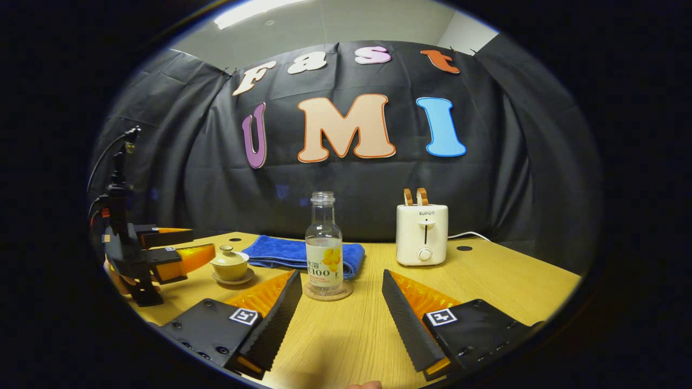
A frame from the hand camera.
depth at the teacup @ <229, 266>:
24.7 centimetres
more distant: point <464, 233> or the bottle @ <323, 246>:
Point <464, 233>
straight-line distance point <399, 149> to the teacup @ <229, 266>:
63.8 centimetres
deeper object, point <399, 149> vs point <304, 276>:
Point <399, 149>
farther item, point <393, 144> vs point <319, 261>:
Point <393, 144>
